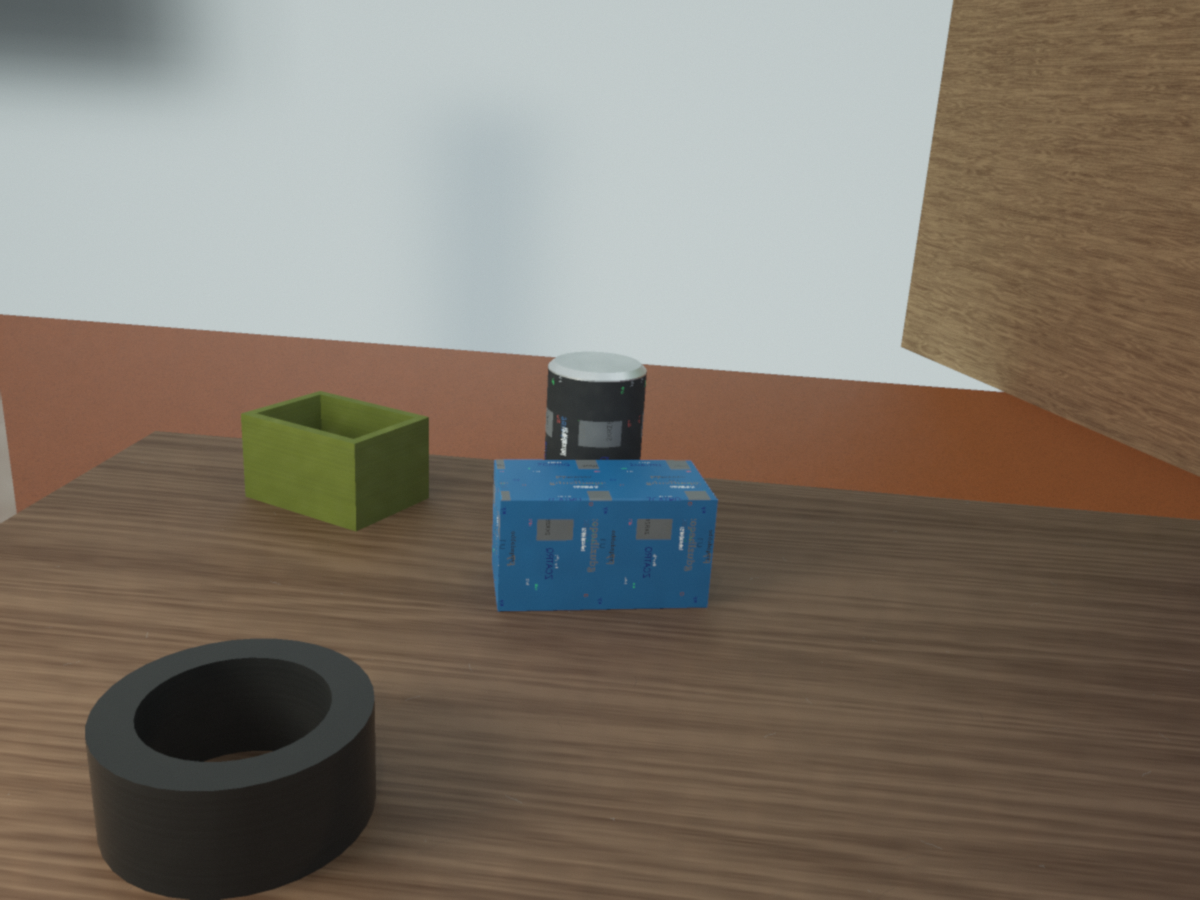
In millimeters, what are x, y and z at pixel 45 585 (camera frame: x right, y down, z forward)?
(-326, 80, 614)

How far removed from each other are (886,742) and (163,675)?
13.16 inches

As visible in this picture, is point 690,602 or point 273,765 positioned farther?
point 690,602

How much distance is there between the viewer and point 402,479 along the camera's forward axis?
29.33 inches

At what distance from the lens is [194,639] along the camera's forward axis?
0.565 m

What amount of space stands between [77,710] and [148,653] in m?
0.056

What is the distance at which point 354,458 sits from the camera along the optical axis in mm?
696

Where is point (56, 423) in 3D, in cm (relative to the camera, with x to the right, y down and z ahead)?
(-197.8, -9.6, 380.4)

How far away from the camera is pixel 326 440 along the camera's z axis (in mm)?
704

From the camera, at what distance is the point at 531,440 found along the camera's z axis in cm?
392.3

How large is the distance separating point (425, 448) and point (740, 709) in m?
0.332

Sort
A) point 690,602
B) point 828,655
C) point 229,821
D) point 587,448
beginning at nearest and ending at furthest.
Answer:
1. point 229,821
2. point 828,655
3. point 690,602
4. point 587,448

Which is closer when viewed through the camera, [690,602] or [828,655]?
[828,655]

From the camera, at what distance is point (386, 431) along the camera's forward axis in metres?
0.720

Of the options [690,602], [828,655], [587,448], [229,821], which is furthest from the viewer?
[587,448]

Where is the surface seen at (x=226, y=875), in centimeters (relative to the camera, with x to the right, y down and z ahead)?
(-13.8, 15.7, 38.5)

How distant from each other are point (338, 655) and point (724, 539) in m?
0.339

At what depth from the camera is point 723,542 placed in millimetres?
730

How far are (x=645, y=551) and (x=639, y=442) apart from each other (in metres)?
0.110

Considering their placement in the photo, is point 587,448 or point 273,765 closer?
point 273,765

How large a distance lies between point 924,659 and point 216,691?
37.5 cm

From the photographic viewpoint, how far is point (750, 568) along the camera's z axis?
0.691 meters

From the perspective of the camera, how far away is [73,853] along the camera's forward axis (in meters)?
0.407
